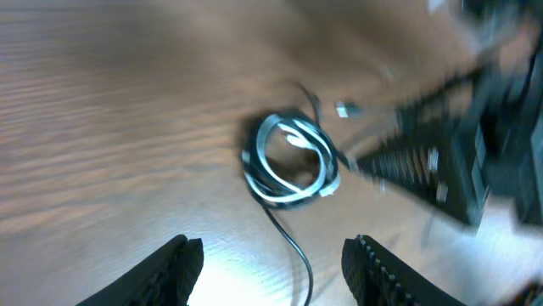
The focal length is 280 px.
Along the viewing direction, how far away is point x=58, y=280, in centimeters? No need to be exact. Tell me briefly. About 25 cm.
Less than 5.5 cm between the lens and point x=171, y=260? no
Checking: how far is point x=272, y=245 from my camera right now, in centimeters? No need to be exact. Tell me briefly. It's about 33 cm away.
